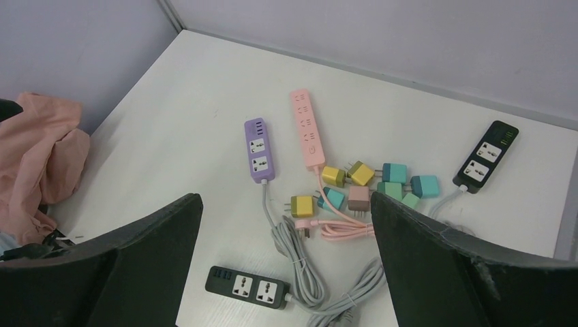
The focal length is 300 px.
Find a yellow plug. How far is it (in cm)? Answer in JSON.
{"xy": [360, 172], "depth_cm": 60.7}
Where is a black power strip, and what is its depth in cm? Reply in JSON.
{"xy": [488, 152], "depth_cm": 56.6}
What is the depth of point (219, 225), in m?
0.647
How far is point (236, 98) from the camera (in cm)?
80.5
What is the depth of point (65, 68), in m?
0.773
